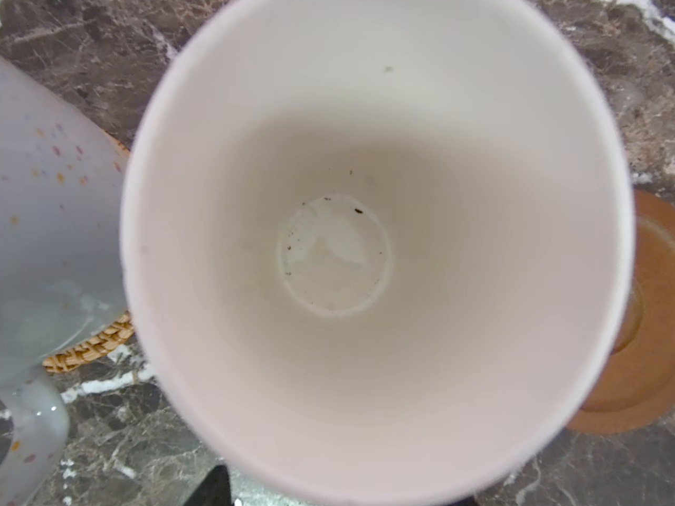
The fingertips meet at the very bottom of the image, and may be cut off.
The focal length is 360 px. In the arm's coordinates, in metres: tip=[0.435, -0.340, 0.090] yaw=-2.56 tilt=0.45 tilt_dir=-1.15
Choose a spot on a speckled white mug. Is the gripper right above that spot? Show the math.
Speckled white mug: at (16, 215)
Where the gripper would land: (325, 488)
Gap right in the image ~ -0.064 m
Gap up in the image ~ 0.064 m
Image right, in the arm's axes = (cos(yaw), sin(yaw)) = (cos(-2.56), sin(-2.56)) = (-0.836, -0.549)
Image up, in the arm's axes = (-sin(yaw), cos(yaw)) = (0.549, -0.836)
Move = gap right * image right + gap up * image up = -0.064 * (-0.836, -0.549) + 0.064 * (0.549, -0.836) = (0.089, -0.018) m
New position = tip + move = (0.435, -0.340) + (0.089, -0.018) = (0.524, -0.358) m
Length of the move = sqrt(0.089**2 + (-0.018)**2) = 0.091 m
Lined up (within 0.02 m)? 0.091 >= 0.02, so no
